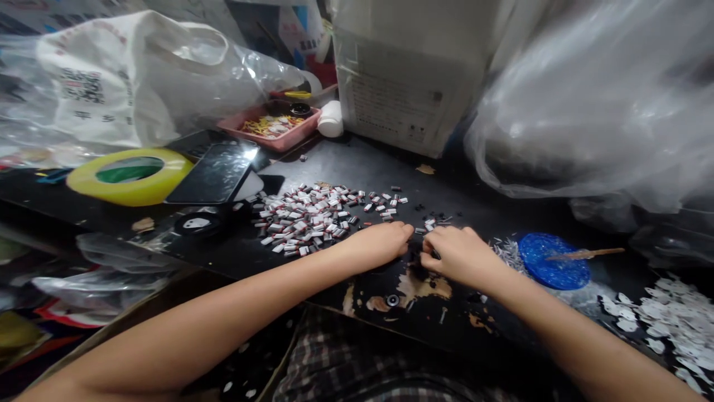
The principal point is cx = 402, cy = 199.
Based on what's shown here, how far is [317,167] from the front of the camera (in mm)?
405

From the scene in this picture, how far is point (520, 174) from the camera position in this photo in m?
0.444

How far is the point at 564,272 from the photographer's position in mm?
317

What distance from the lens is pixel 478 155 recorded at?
36.3cm

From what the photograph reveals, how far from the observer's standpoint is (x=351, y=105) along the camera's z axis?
41.4 cm

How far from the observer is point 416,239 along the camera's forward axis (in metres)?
0.327

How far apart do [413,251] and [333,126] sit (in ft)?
1.459

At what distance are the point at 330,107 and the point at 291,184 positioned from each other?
0.315 m

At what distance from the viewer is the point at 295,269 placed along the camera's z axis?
18.8cm

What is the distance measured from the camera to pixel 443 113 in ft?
1.149

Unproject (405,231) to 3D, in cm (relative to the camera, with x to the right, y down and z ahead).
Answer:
(0.4, 6.3, 26.5)

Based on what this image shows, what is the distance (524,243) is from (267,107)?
724 millimetres

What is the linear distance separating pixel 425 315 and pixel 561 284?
245 millimetres

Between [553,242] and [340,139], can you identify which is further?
[340,139]

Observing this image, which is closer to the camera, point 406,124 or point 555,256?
point 555,256

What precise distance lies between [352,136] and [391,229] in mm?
399

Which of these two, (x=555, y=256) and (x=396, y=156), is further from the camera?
(x=396, y=156)

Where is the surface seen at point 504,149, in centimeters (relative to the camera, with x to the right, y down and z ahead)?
(22.5, -15.1, 39.8)

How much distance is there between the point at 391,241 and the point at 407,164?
301mm

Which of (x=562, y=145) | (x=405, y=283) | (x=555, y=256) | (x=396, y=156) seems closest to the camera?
(x=405, y=283)

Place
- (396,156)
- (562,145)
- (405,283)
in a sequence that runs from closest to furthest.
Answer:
(405,283)
(562,145)
(396,156)

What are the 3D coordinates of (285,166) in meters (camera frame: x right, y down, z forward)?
(-0.257, -0.100, 0.393)

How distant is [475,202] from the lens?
412 mm
